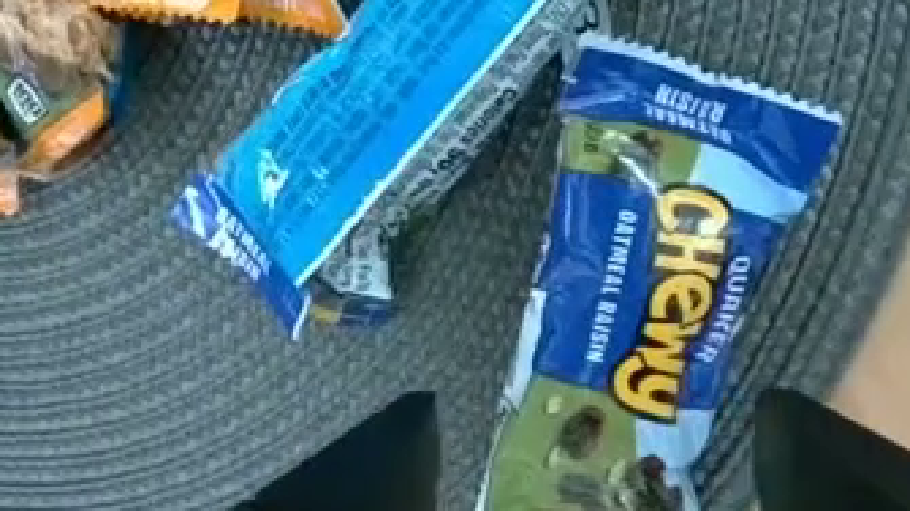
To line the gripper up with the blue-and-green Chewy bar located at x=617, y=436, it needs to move 0.4 cm right.
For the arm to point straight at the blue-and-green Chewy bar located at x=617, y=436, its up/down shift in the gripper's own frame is 1.1 cm down.
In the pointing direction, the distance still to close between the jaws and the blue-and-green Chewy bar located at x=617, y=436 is 2.0 cm.
